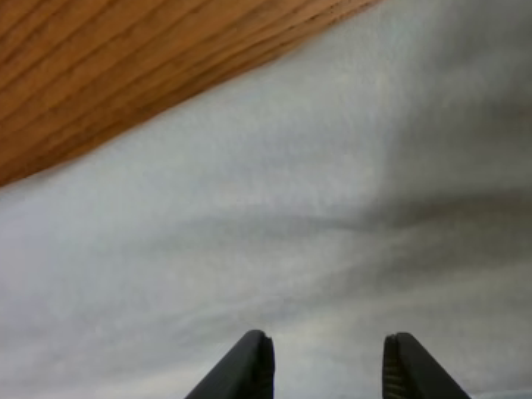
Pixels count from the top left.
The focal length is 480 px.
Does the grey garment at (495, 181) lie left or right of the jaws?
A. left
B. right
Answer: B.
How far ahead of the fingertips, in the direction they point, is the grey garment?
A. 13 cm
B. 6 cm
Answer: B.
